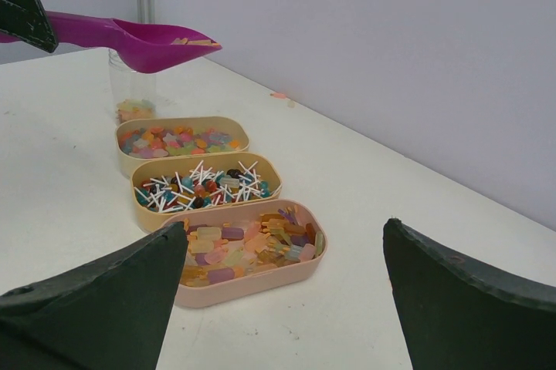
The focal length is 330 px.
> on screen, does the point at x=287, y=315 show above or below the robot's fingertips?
In the picture, the point at x=287, y=315 is below the robot's fingertips.
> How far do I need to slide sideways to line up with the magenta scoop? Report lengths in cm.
The left/right gap between the gripper fingers and the magenta scoop measures 13.9 centimetres to the left.
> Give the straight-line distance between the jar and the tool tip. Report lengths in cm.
The jar sits 44.8 centimetres from the gripper's fingertips.
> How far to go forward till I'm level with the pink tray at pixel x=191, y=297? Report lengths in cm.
In the pointing direction, the distance still to close between the jaws and the pink tray is 4.2 centimetres.
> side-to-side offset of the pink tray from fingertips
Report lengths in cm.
Centering the tool tip on the pink tray calls for a sideways translation of 9.1 centimetres to the left.
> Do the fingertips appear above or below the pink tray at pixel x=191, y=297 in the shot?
The fingertips appear above the pink tray at pixel x=191, y=297 in the shot.
